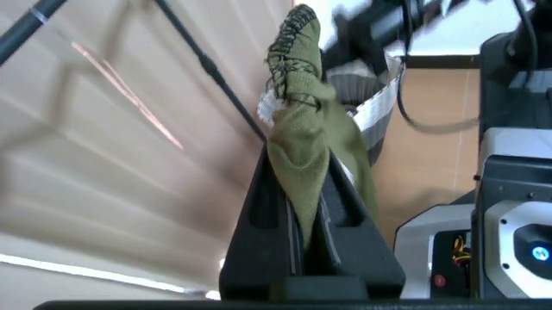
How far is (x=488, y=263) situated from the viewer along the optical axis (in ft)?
1.26

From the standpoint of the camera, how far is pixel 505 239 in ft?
1.25

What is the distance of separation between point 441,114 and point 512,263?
1150 mm

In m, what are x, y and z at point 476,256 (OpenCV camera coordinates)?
(0.300, 0.148, 0.409)

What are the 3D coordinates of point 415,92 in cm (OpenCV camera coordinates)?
(74.1, -33.3, 145.6)

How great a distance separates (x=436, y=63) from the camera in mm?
1477

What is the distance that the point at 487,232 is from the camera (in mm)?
402

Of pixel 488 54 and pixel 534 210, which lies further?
pixel 488 54

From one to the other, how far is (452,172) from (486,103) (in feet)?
2.67

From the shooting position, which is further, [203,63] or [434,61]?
[434,61]

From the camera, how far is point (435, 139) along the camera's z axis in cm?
128.8

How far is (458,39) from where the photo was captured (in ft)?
4.51

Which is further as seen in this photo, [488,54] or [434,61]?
[434,61]

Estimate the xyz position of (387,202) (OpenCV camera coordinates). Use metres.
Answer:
(0.502, 0.205, 1.227)

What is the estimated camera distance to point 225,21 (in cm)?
111.5

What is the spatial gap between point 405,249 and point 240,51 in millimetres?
988

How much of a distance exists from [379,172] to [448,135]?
1.176 feet

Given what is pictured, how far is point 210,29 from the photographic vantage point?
106.7 centimetres

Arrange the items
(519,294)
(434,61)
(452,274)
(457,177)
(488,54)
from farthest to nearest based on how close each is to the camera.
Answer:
1. (434,61)
2. (457,177)
3. (452,274)
4. (488,54)
5. (519,294)

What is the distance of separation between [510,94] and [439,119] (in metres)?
0.94

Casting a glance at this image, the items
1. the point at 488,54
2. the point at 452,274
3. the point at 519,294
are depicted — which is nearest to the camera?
the point at 519,294

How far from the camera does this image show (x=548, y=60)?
0.44 metres

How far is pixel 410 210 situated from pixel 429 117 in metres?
0.49
